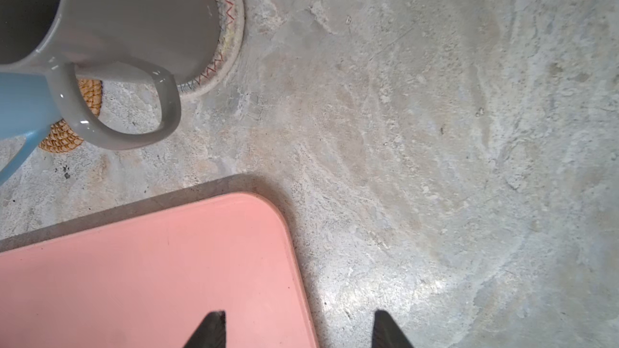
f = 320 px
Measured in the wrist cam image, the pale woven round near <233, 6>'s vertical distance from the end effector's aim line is 68 mm up.
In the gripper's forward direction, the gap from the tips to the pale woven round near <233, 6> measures 180 mm.
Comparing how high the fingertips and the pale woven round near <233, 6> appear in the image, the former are lower.
